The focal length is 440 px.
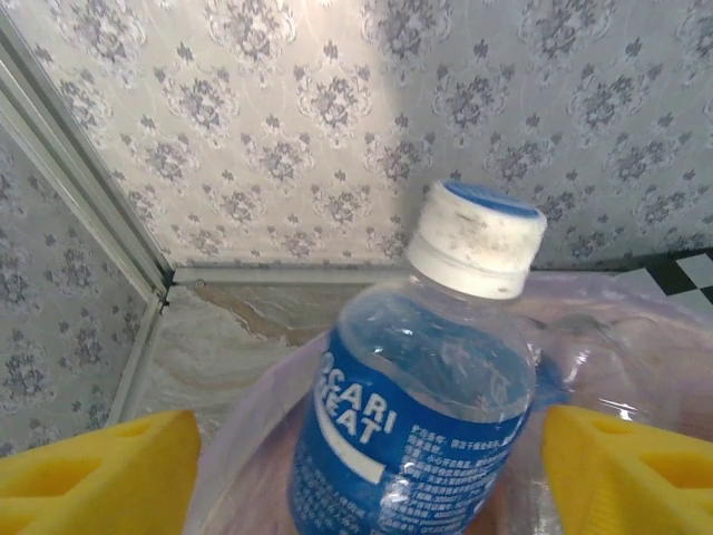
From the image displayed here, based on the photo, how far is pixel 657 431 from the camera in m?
0.07

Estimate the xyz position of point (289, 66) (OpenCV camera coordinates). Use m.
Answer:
(-0.059, -0.163, 0.350)

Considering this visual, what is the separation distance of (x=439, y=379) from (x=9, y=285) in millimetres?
408

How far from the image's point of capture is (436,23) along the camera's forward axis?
1.051 ft

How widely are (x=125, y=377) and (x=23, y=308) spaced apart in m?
0.16

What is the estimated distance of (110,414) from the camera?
0.49m

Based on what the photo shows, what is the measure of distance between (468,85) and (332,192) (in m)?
0.17

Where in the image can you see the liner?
[668,323]

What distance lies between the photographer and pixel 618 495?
66 mm

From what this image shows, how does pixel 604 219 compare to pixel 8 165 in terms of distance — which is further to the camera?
pixel 604 219

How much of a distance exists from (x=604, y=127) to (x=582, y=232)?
0.487ft

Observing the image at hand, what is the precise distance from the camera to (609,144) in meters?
0.40

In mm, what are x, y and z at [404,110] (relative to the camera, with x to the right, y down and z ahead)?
(38, -137, 381)

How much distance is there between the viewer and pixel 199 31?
1.082ft

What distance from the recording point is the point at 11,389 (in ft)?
1.20

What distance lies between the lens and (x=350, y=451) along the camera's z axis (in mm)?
111

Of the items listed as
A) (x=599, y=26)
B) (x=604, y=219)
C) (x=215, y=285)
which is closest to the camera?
(x=599, y=26)

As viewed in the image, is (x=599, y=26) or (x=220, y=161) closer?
(x=599, y=26)
